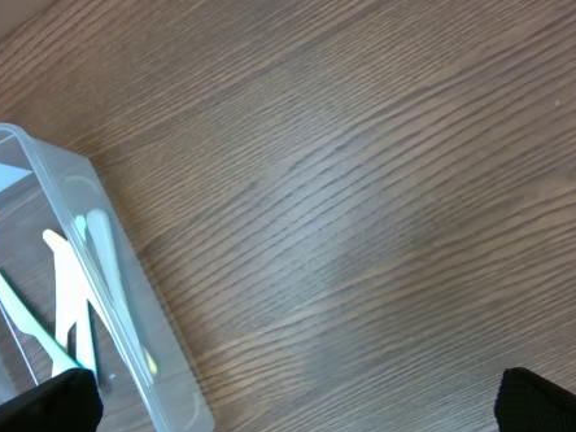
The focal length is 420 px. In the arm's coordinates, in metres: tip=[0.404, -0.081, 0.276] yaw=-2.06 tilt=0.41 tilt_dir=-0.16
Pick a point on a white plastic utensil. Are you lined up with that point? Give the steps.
White plastic utensil: at (26, 323)
Spot straight below the gripper: (338, 259)
Gap right in the image ~ -0.311 m
Gap up in the image ~ -0.073 m
Image right, in the arm's axes = (cos(yaw), sin(yaw)) = (cos(-2.06), sin(-2.06)) = (-0.470, -0.883)
Image up, in the arm's axes = (-sin(yaw), cos(yaw)) = (0.883, -0.470)
Move = gap right * image right + gap up * image up = -0.311 * (-0.470, -0.883) + (-0.073) * (0.883, -0.470) = (0.082, 0.309) m
Goal = tip + move = (0.404, -0.081) + (0.082, 0.309) = (0.486, 0.228) m
Distance to move = sqrt(0.082**2 + 0.309**2) = 0.320 m
Lined up (within 0.02 m)? 0.320 >= 0.02, so no
